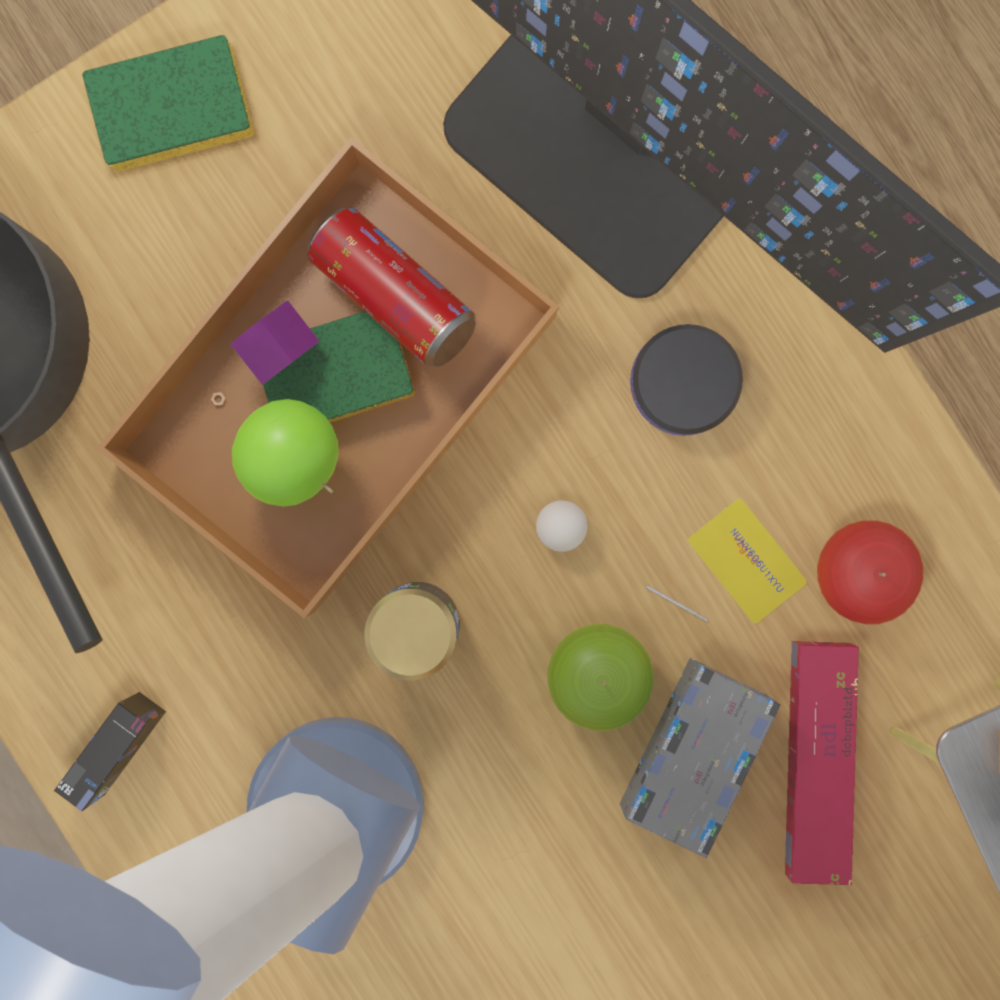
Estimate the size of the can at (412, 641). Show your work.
True span ≈ 7.0 cm
Endpoints: (412, 582), (412, 679)
Span in the image = 679 − 582 = 97 px
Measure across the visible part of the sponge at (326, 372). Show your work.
True span ≈ 10.9 cm
Endpoints: (265, 392), (401, 349)
Span in the image = √((401 − 265)² + (392 − 349)²) = 143 px
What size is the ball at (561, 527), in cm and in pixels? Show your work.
True span ≈ 3.8 cm
Endpoints: (561, 501), (561, 551)
Span in the image = 551 − 501 = 50 px
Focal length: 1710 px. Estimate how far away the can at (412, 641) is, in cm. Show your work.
Distance from the camera = focal length × true span / span in the image = 1710 × 7.0 / 97 = 123.4 cm
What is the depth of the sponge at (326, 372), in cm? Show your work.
Distance from the camera = focal length × true span / span in the image = 1710 × 10.9 / 143 = 130.3 cm
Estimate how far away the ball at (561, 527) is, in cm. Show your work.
Distance from the camera = focal length × true span / span in the image = 1710 × 3.8 / 50 = 130.0 cm
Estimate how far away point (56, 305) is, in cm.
124.2
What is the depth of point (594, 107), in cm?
131.4
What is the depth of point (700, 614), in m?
1.350
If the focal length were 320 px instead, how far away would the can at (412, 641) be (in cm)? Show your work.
Distance from the camera = focal length × true span / span in the image = 320 × 7.0 / 97 = 23.1 cm
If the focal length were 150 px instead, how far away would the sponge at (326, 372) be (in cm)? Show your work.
Distance from the camera = focal length × true span / span in the image = 150 × 10.9 / 143 = 11.4 cm
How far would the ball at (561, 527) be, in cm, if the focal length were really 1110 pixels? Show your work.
Distance from the camera = focal length × true span / span in the image = 1110 × 3.8 / 50 = 84.4 cm
